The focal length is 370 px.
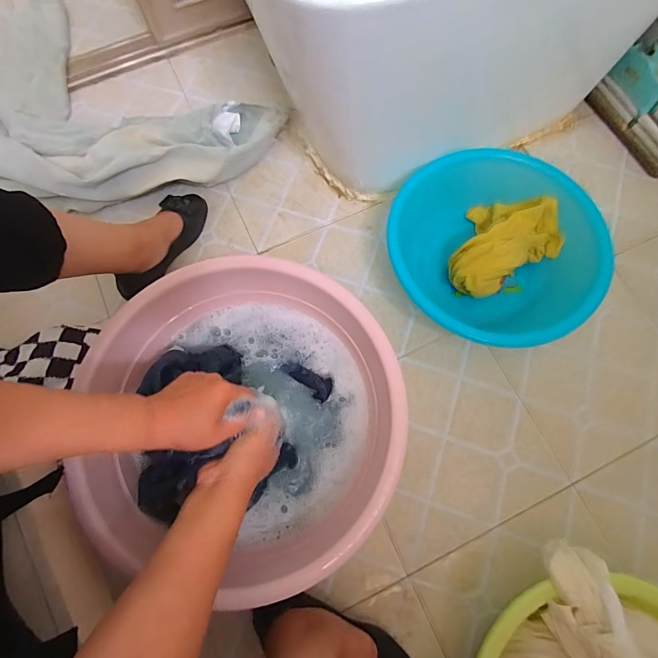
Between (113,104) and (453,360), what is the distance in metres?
0.908

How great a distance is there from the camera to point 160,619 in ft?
0.897

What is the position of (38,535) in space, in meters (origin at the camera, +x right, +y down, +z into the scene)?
(-0.312, 0.222, 0.401)

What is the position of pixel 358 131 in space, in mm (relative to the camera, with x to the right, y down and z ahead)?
(58, -385, 729)

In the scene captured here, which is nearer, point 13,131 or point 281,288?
point 281,288

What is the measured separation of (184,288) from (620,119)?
3.048 ft

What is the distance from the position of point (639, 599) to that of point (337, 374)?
47.9 cm

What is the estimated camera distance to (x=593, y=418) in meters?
0.630

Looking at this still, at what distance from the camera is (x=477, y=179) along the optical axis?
67.8 cm

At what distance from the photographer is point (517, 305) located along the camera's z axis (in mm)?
664

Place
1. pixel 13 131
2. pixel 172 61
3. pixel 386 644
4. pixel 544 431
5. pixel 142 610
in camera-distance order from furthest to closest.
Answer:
pixel 172 61 > pixel 13 131 > pixel 544 431 > pixel 386 644 > pixel 142 610

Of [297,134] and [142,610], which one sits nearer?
[142,610]

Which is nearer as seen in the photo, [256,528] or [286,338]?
[256,528]

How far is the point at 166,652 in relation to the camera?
0.848 ft

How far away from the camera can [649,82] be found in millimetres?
711

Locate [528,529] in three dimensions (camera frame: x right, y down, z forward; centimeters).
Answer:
(31.0, 31.1, 57.8)

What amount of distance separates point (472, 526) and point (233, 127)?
846 millimetres

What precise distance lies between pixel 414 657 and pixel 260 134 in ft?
3.065

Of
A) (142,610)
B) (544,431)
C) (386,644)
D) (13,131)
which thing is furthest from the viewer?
(13,131)

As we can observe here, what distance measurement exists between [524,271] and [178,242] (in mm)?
664

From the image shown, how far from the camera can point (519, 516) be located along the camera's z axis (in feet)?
1.926

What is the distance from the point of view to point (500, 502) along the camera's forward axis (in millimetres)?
593

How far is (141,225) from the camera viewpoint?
2.043 ft
